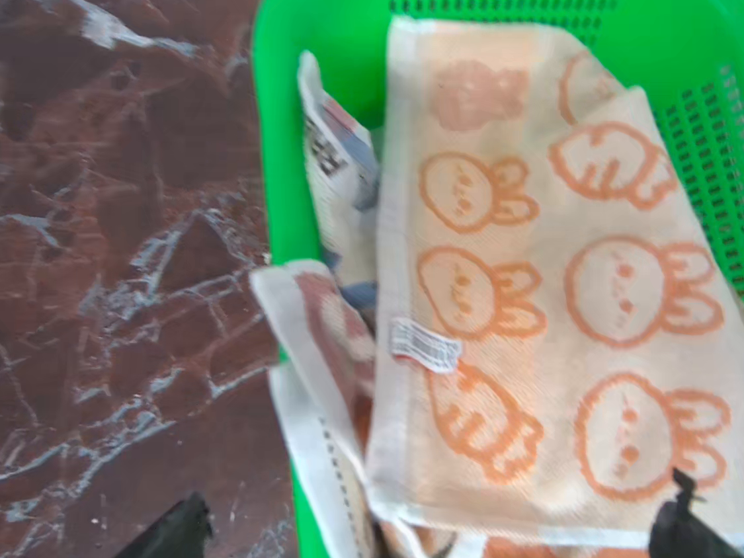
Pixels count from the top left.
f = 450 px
closer to TCP (the orange bunny towel at column 546, row 256/the white barcode label at column 418, row 344) = the white barcode label
fingertips to the green slotted plastic basket at column 657, row 5 = 28.0 cm
